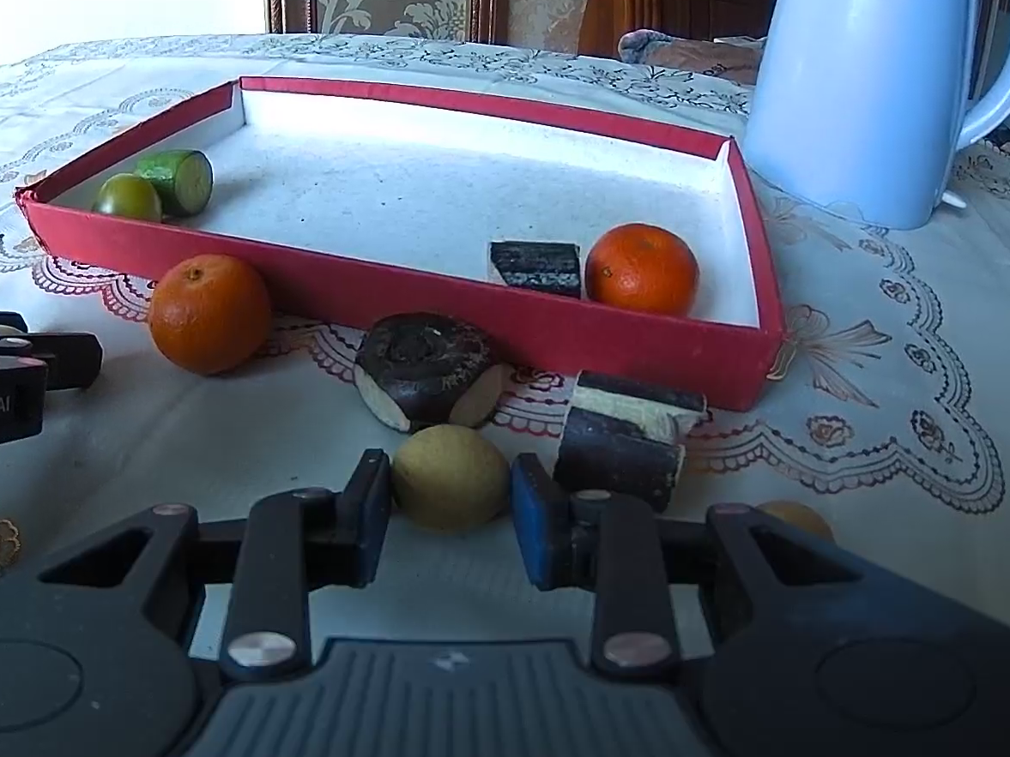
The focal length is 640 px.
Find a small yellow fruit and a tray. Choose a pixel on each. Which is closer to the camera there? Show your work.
Small yellow fruit: at (450, 474), depth ≈ 13.5 cm
Tray: at (382, 300), depth ≈ 21.1 cm
Depths: 13.5 < 21.1
Closer: small yellow fruit
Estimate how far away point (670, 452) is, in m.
0.149
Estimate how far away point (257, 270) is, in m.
0.220
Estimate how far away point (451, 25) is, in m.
1.067
